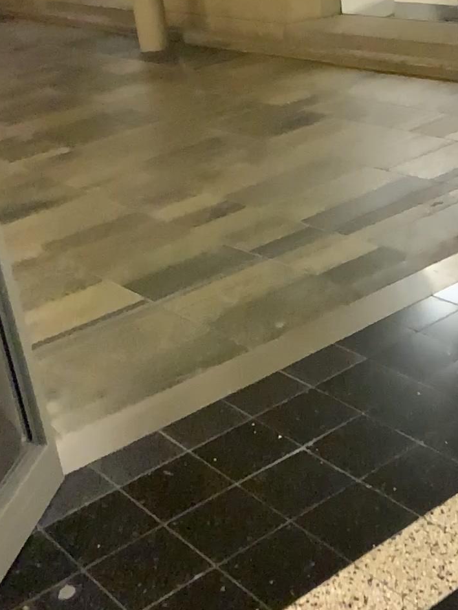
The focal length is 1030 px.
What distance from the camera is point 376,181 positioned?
13.7ft

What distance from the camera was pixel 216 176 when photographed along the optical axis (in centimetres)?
451

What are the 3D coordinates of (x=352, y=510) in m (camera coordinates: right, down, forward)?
(0.27, 0.45, 2.25)

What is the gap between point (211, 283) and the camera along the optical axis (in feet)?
11.3

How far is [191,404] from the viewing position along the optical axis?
9.00ft

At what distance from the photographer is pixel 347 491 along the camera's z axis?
2.32 meters

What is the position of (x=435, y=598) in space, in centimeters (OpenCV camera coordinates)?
(39, 56, 196)

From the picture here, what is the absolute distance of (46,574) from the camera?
2.19 m

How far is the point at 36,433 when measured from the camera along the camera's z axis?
2.47 metres

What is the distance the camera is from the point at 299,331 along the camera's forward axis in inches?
120

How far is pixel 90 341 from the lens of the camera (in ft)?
10.4
